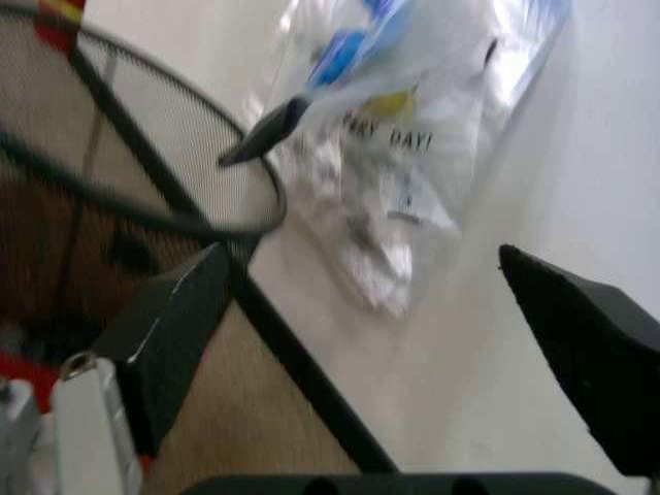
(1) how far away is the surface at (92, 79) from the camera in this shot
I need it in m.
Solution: 0.820 meters.
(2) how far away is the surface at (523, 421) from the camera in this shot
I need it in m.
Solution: 0.416 meters.
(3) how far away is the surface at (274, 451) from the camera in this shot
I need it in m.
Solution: 0.475 meters.
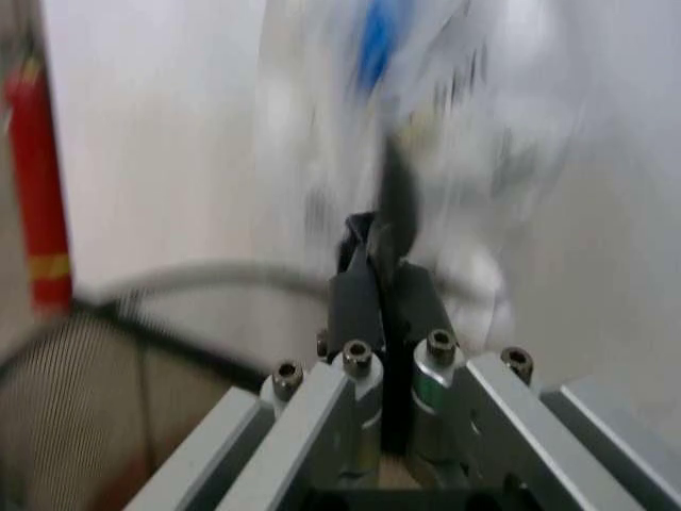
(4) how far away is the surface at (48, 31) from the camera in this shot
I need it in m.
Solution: 0.727 meters.
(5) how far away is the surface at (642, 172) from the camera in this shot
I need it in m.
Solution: 0.356 meters.
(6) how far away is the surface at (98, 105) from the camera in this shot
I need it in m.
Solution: 0.702 meters.
